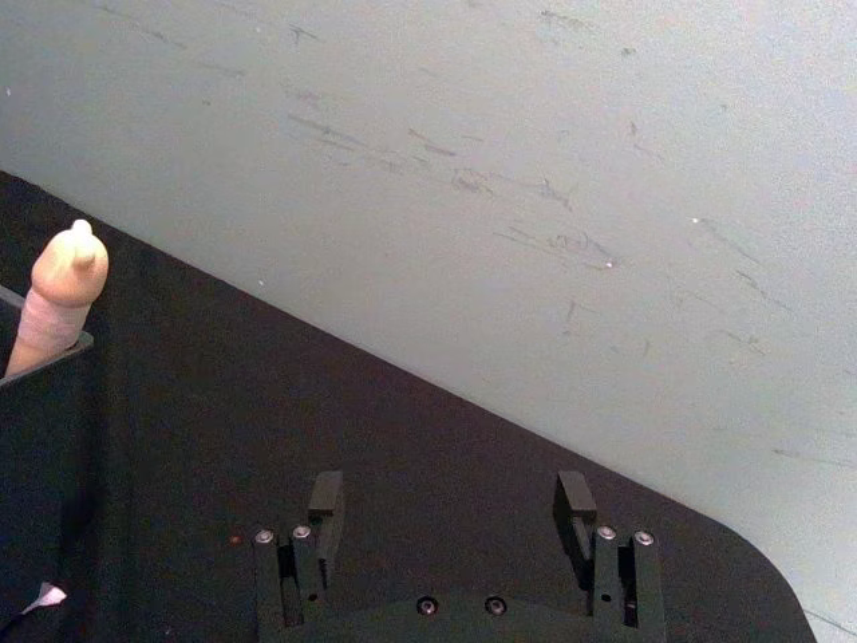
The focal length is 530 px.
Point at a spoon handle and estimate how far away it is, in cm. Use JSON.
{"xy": [59, 298], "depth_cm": 14.2}
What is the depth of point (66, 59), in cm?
45.0
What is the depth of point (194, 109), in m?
0.43
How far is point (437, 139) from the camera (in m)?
0.39
